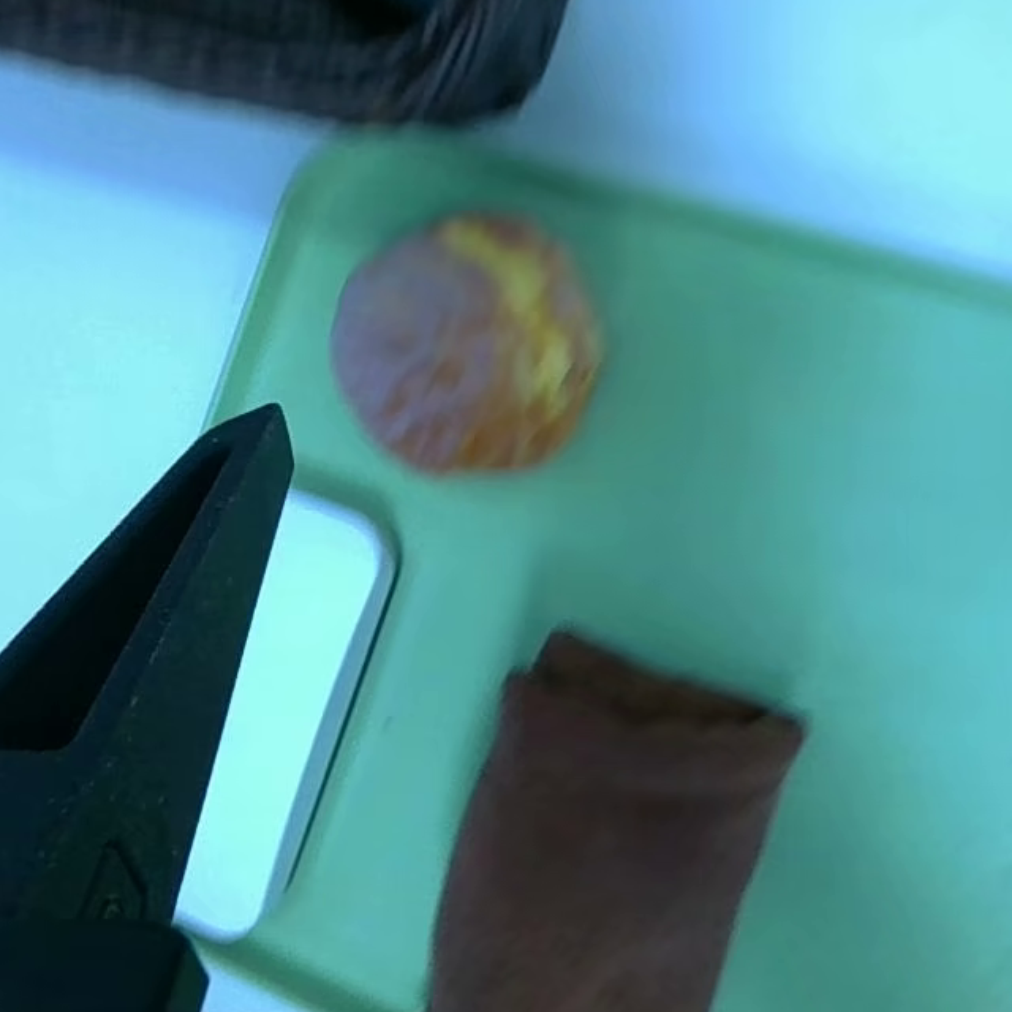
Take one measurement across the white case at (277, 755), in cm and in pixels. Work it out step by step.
Real size ≈ 13.3 cm
Edge pixels: (224, 941), (348, 508)
Size in the image = √((348 - 224)² + (941 - 508)²) = 450 px
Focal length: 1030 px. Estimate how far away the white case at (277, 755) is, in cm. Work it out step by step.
Distance = focal length · real size / size in the image = 1030 · 13.3 / 450 = 30.4 cm
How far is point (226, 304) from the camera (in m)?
0.357
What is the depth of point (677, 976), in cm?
25.1
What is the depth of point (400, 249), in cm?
29.0
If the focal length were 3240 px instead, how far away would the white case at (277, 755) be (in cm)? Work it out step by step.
Distance = focal length · real size / size in the image = 3240 · 13.3 / 450 = 95.8 cm
